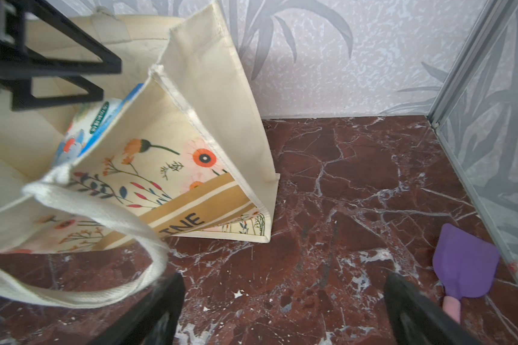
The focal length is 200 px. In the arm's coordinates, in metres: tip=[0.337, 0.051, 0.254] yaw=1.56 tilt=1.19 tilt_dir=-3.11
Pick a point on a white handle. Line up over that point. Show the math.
White handle: at (49, 193)
Where the gripper would land: (299, 332)
Gap right in the picture ~ -0.143 m
Gap up in the picture ~ 0.043 m
Picture right, in the arm's axes = (cos(yaw), sin(yaw)) = (cos(1.56), sin(1.56)) = (0.011, 1.000)
Picture up, in the arm's axes = (-sin(yaw), cos(yaw)) = (-1.000, 0.011)
Move = gap right * picture right + gap up * picture up = -0.143 * (0.011, 1.000) + 0.043 * (-1.000, 0.011) = (-0.045, -0.143) m
Goal = tip + move = (0.337, 0.051) + (-0.045, -0.143) = (0.292, -0.092) m
Length of the move = sqrt((-0.045)**2 + (-0.143)**2) = 0.150 m
Lined up to begin with (within 0.02 m)? 0.150 >= 0.02, so no
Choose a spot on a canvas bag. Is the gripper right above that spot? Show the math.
Canvas bag: at (177, 174)
Where the gripper would land: (299, 332)
Gap right in the picture ~ -0.122 m
Gap up in the picture ~ 0.115 m
Picture right, in the arm's axes = (cos(yaw), sin(yaw)) = (cos(1.56), sin(1.56)) = (0.011, 1.000)
Picture up, in the arm's axes = (-sin(yaw), cos(yaw)) = (-1.000, 0.011)
Move = gap right * picture right + gap up * picture up = -0.122 * (0.011, 1.000) + 0.115 * (-1.000, 0.011) = (-0.116, -0.121) m
Goal = tip + move = (0.337, 0.051) + (-0.116, -0.121) = (0.221, -0.070) m
Length of the move = sqrt((-0.116)**2 + (-0.121)**2) = 0.168 m
Lined up (within 0.02 m)? 0.168 >= 0.02, so no
